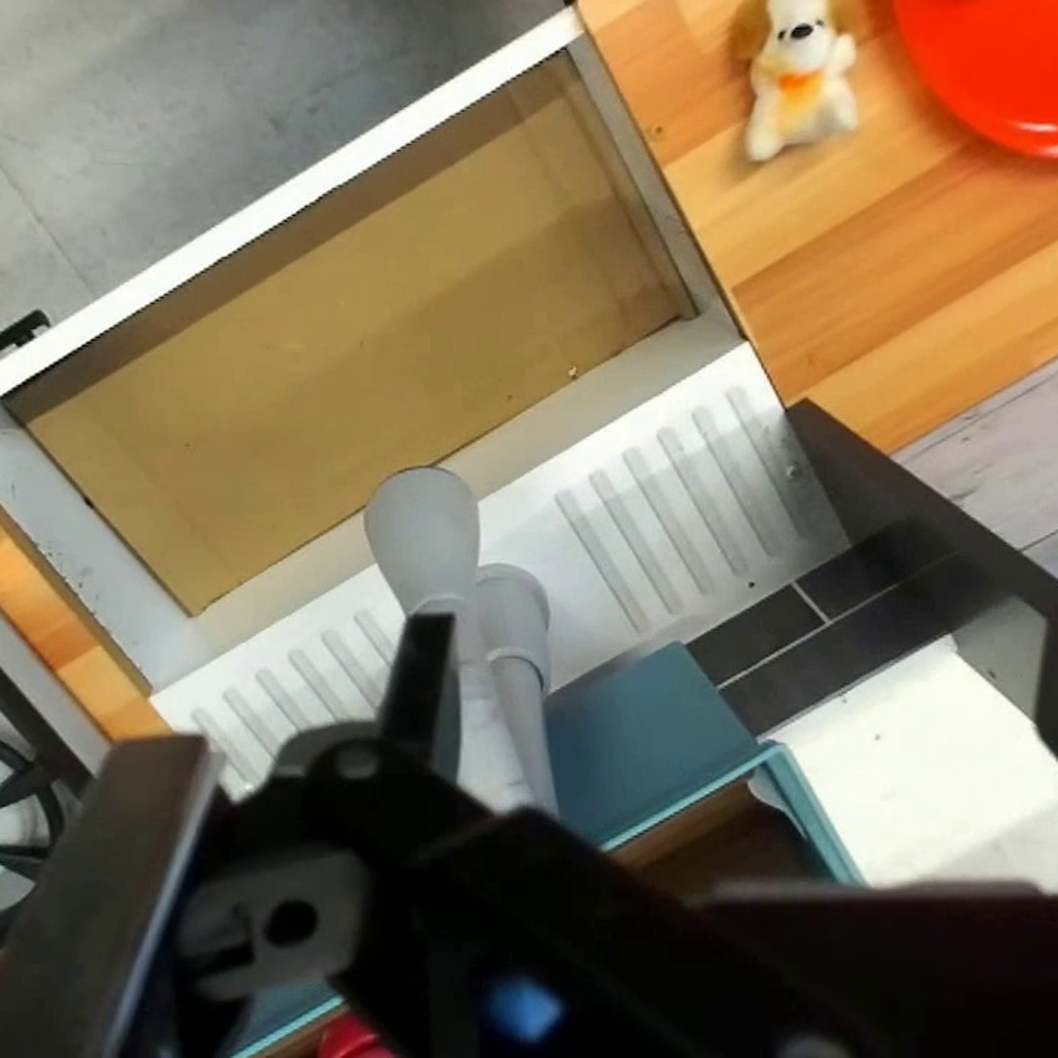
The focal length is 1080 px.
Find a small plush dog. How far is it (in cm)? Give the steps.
Pixel: (823, 105)
Opposite edges: (751, 81), (849, 69)
Span in the image = √((849 - 751)² + (81 - 69)²) = 99 px
Physical span ≈ 3.8 cm
Distance = focal length × physical span / span in the image = 1080 × 3.8 / 99 = 41.5 cm
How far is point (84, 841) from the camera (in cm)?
9.9
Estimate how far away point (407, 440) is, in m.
0.586
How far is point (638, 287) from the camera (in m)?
0.572
